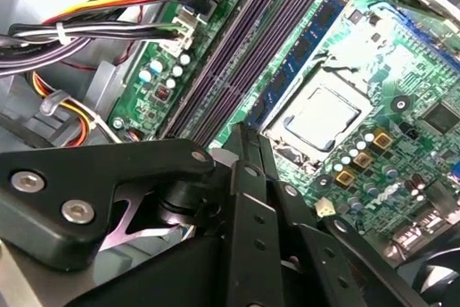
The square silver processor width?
about 5.6 centimeters
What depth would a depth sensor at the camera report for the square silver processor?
about 22.7 centimeters
